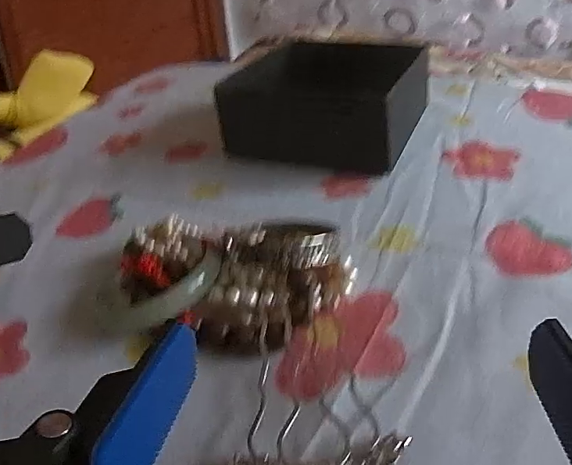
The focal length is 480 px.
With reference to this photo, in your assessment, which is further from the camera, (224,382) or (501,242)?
(501,242)

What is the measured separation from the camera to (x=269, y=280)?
0.215 metres

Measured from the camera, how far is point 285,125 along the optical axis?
0.312 metres

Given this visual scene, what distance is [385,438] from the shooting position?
16.3 centimetres

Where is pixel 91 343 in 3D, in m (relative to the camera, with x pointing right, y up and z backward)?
(-0.098, -0.055, -0.221)

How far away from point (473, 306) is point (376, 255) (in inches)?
2.34

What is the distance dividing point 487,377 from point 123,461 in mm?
148

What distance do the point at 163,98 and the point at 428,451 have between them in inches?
17.28

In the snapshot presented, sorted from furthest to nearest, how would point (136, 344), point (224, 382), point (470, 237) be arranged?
point (470, 237), point (136, 344), point (224, 382)

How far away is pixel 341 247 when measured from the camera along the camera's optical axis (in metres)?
0.256

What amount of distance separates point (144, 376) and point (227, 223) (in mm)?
197

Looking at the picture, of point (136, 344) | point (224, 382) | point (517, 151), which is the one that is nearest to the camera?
point (224, 382)

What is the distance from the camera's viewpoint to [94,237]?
294 mm

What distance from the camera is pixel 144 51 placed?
1198 millimetres

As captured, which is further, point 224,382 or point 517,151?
point 517,151

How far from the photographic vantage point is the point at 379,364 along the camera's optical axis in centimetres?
19.1

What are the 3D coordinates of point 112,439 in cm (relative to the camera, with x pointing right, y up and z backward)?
(-3.2, -3.6, -7.5)

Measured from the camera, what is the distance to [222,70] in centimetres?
54.6

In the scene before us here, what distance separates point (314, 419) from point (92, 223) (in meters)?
0.209

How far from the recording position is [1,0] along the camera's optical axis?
2.465 ft

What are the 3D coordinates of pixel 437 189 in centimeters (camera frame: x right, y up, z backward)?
(9.3, 2.6, -28.6)

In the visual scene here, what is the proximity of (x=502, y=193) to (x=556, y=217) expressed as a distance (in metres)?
0.040

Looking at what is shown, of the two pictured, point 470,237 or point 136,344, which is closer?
point 136,344
